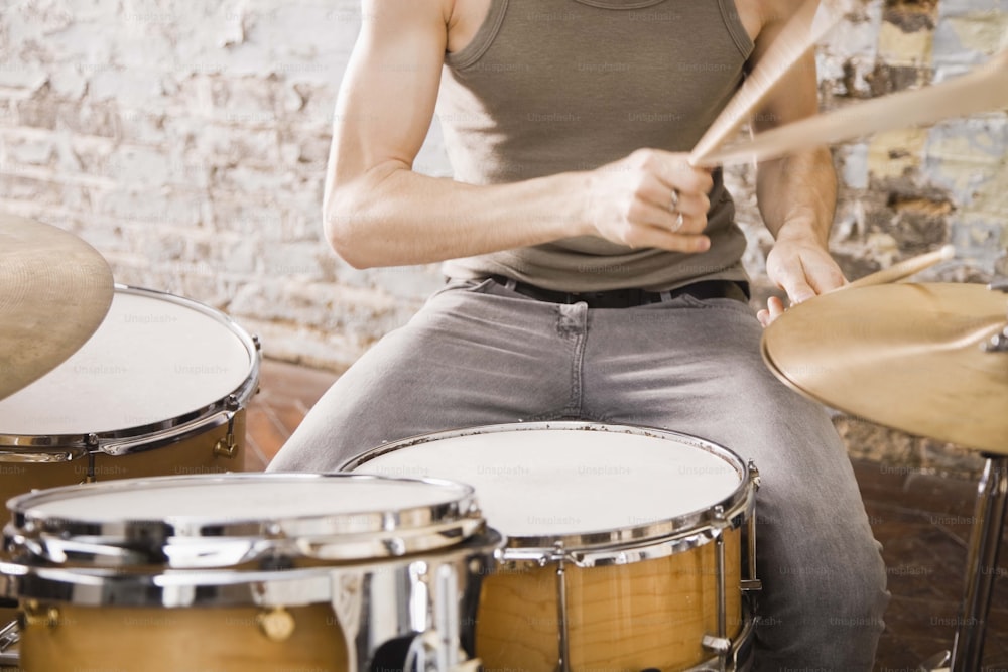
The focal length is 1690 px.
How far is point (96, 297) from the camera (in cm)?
144.4
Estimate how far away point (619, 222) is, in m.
1.505
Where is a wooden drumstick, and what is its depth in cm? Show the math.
Position in the image: (903, 268)
Opposite edges: (839, 288), (955, 250)
Size in the image = √((955 - 839)² + (288 - 250)²) = 122 px
True size ≈ 11.6 cm
Distance from the camera = focal length · true size / size in the image = 1690 · 11.6 / 122 = 160.7 cm
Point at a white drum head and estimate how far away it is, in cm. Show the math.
Position in the image: (232, 498)
Opposite edges: (18, 506), (466, 494)
Size in the image = √((466 - 18)² + (506 - 494)²) = 448 px
True size ≈ 32.9 cm
Distance from the camera = focal length · true size / size in the image = 1690 · 32.9 / 448 = 124.1 cm
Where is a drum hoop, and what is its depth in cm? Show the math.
Position in the image: (605, 538)
Opposite edges: (342, 465), (750, 511)
Size in the image = √((750 - 342)² + (511 - 465)²) = 411 px
True size ≈ 32.9 cm
Distance from the camera = focal length · true size / size in the image = 1690 · 32.9 / 411 = 135.3 cm
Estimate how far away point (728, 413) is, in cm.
164.4
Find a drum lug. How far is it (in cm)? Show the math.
Position in the image: (229, 436)
Opposite edges: (225, 456), (234, 395)
Size in the image = √((234 - 225)² + (456 - 395)²) = 62 px
True size ≈ 6.1 cm
Distance from the camera = focal length · true size / size in the image = 1690 · 6.1 / 62 = 166.3 cm
